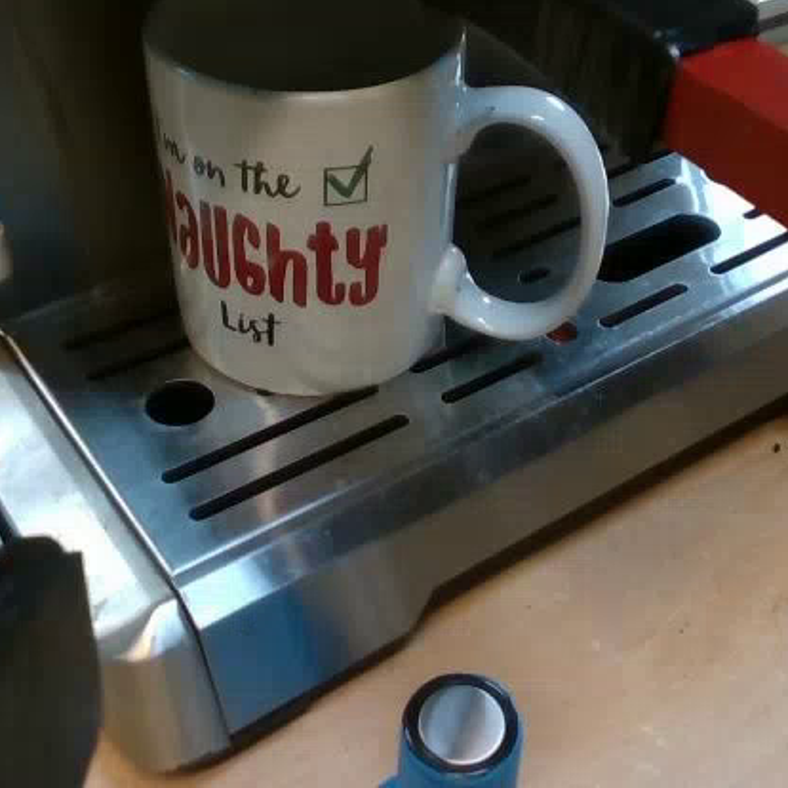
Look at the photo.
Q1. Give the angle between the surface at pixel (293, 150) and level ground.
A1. 85°

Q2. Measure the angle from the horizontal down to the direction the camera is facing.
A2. 43°

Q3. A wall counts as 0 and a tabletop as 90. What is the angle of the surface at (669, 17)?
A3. 85°

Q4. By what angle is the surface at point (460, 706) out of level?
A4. 3°

